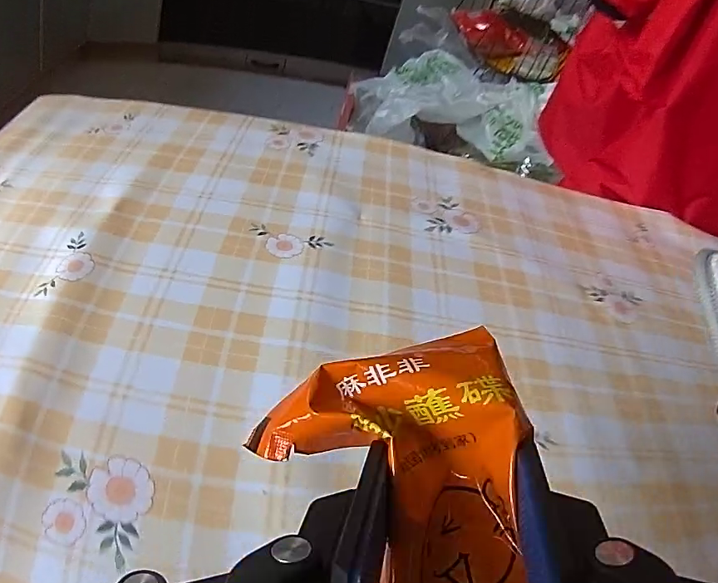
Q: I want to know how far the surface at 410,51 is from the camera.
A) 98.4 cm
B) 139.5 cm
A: B
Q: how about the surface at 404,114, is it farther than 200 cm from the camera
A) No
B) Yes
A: A
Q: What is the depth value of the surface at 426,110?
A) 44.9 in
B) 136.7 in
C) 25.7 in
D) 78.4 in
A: A
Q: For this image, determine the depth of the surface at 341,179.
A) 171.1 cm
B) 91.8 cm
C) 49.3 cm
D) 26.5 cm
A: C
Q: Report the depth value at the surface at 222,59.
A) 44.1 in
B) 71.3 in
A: B
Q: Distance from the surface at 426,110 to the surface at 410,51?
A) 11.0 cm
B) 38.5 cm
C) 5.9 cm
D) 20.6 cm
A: B
